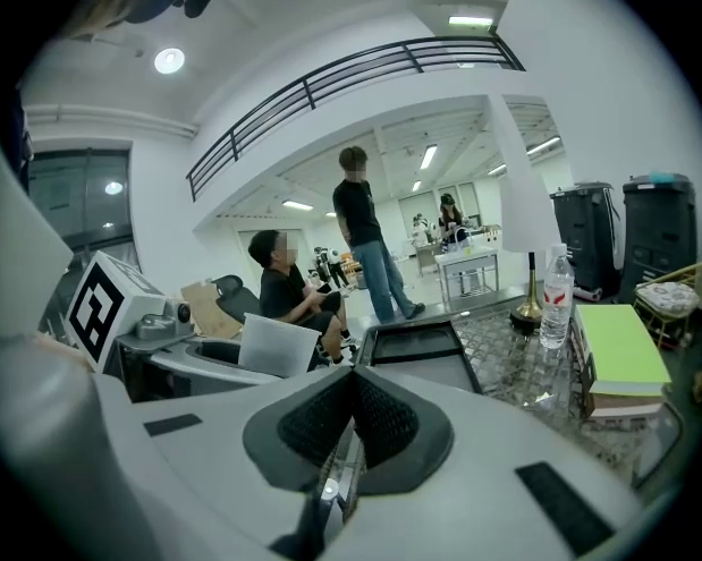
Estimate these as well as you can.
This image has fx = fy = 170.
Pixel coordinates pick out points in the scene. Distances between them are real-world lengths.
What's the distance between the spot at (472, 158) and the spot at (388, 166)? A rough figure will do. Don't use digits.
two hundred thirty-two centimetres
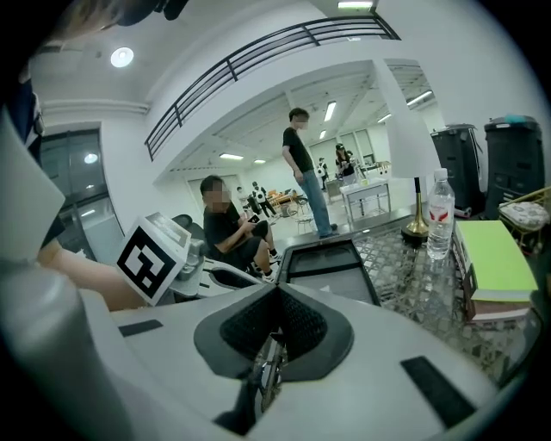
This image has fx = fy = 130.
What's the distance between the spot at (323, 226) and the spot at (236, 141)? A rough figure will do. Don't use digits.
three hundred twenty-eight centimetres
